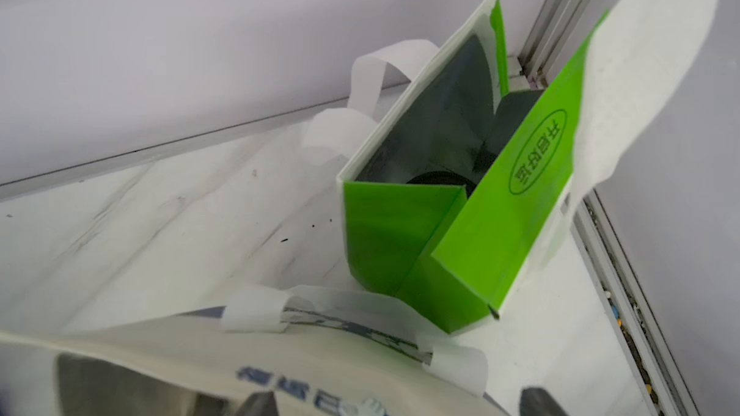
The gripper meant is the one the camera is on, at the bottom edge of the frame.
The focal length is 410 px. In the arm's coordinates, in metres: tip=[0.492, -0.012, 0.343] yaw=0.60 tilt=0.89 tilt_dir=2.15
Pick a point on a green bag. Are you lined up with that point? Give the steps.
Green bag: pixel (448, 233)
Going straight down, the gripper lands at: (386, 386)
Error right in the picture ≈ 0.020 m
Error up in the picture ≈ 0.052 m
Picture right, in the arm's axes = (cos(yaw), sin(yaw)) = (cos(0.60), sin(0.60)) = (0.825, 0.565)
Picture up, in the arm's axes = (-sin(yaw), cos(yaw)) = (-0.565, 0.825)
Move = error right × picture right + error up × picture up = 0.020 × (0.825, 0.565) + 0.052 × (-0.565, 0.825) = (-0.013, 0.054) m
New position = tip + move = (0.492, -0.012) + (-0.013, 0.054) = (0.479, 0.042) m
Distance to move = √((-0.013)² + 0.054²) = 0.056 m
Lined up (within 0.02 m)? 0.056 ≥ 0.02, so no
